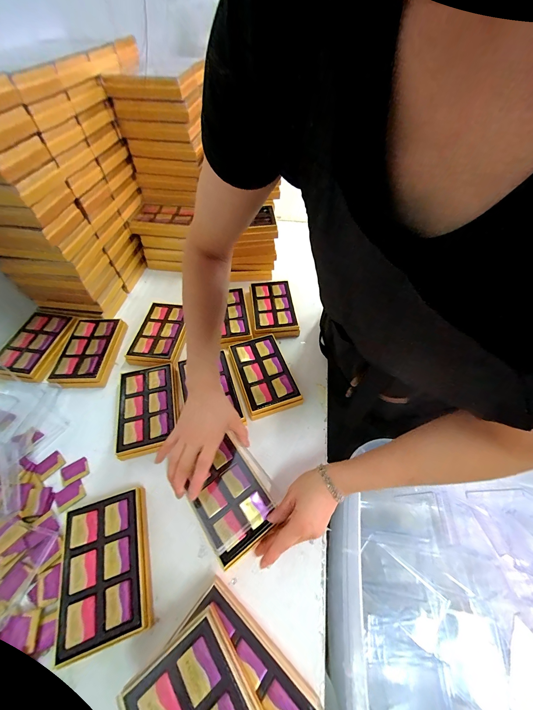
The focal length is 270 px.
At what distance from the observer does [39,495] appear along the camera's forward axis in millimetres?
419

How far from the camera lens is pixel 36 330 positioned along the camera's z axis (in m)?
0.595

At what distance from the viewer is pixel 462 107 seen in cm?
13.1

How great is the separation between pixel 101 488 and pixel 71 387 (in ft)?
0.735

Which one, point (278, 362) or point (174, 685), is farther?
point (278, 362)

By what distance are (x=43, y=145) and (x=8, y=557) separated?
0.635 m

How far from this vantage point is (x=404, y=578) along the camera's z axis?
25.74 inches

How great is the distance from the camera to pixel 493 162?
13.2 cm

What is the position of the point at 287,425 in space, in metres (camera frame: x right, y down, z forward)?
(0.040, 0.133, 0.500)

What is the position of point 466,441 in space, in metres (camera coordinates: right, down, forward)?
(0.208, 0.090, 0.276)

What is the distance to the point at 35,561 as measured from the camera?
37.2 centimetres

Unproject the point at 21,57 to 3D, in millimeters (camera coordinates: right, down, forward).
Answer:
(-561, -682, 609)

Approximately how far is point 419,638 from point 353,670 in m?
0.379

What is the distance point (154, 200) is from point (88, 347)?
463mm

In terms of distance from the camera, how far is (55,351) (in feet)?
1.898

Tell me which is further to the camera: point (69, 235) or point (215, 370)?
point (69, 235)

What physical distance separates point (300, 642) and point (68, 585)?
1.000ft

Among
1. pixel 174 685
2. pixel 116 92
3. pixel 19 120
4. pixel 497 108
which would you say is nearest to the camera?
pixel 497 108

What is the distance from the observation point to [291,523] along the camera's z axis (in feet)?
1.112

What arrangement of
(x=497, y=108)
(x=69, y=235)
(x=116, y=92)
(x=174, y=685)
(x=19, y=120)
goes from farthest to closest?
1. (x=116, y=92)
2. (x=69, y=235)
3. (x=19, y=120)
4. (x=174, y=685)
5. (x=497, y=108)

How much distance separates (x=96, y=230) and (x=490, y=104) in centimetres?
68.0

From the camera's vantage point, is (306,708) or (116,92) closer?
(306,708)

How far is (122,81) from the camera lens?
0.599 m
